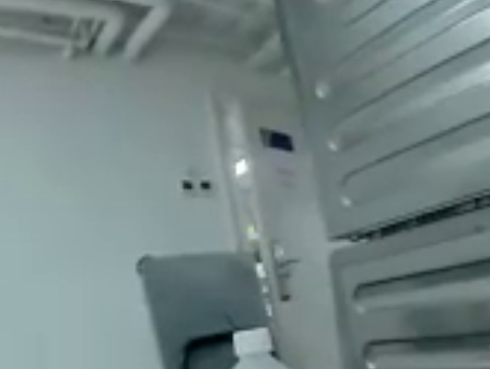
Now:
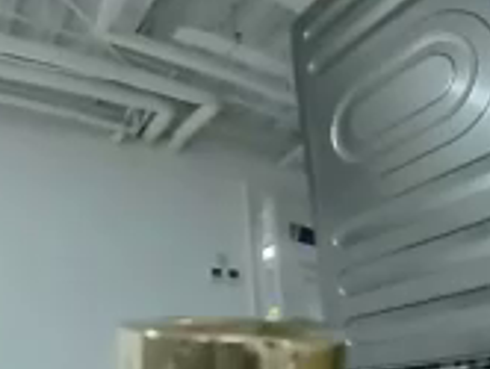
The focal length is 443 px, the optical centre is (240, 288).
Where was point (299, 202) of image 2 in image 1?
[269, 104]
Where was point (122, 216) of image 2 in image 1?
[81, 135]
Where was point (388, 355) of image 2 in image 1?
[394, 207]
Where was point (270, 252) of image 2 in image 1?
[242, 165]
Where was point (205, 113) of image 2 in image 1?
[158, 16]
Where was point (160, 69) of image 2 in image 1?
out of view
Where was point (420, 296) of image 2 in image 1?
[426, 134]
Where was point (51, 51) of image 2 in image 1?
out of view
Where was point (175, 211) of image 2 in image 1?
[137, 124]
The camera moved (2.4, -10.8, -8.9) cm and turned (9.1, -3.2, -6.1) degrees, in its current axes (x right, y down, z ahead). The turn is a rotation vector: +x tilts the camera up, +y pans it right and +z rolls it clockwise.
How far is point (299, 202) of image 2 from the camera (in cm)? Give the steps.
Match in image 1: (269, 104)
Lens distortion: too large to triangulate
Estimated depth: about 296.1 cm
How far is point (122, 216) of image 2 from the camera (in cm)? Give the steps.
Match in image 1: (81, 135)
Lens distortion: too large to triangulate
Estimated depth: about 224.1 cm
